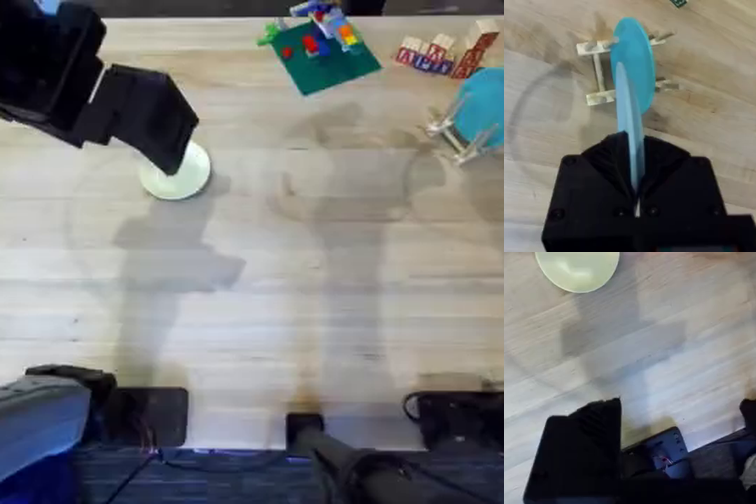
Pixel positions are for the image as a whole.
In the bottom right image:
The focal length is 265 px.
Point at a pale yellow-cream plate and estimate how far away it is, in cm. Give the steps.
Pixel: (578, 269)
Endpoints: (542, 272), (614, 272)
Size in the image = 614 - 542 = 72 px
Physical size ≈ 10.0 cm
Distance from the camera = focal length × physical size / size in the image = 265 × 10.0 / 72 = 36.8 cm
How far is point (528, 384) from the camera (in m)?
0.43
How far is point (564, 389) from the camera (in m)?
0.44
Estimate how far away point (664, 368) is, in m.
0.46
